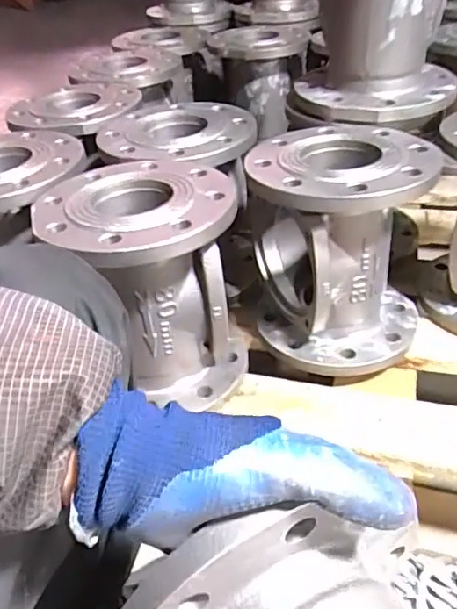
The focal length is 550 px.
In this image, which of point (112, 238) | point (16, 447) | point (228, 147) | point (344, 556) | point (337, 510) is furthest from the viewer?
point (228, 147)

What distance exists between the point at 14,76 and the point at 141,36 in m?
1.55

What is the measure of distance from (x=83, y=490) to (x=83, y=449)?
0.69 inches

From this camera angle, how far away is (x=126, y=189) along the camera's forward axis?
1.821 feet

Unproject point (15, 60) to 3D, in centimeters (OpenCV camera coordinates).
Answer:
(-93.9, -107.3, 238.9)

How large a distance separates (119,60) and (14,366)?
0.87m

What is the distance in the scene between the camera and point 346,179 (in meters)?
0.51

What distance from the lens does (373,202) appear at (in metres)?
0.49

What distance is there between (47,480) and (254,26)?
3.424ft

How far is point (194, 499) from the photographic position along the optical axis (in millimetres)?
232

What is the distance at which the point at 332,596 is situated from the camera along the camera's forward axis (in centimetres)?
26.0

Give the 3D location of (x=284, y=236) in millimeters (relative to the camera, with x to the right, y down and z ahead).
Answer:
(67, -83, 666)

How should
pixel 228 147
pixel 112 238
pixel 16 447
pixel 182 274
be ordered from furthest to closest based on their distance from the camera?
pixel 228 147 > pixel 182 274 > pixel 112 238 > pixel 16 447

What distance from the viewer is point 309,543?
27.2 cm

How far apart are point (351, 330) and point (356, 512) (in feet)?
1.32

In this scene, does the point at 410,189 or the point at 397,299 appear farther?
the point at 397,299

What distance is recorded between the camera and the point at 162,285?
520 mm

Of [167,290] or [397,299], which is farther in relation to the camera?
[397,299]

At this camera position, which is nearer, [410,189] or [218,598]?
[218,598]

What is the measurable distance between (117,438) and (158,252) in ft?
0.78

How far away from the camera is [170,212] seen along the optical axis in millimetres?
488

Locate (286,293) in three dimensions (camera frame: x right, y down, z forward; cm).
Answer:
(7.0, -1.3, 65.8)

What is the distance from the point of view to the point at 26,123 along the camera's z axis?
2.448 ft
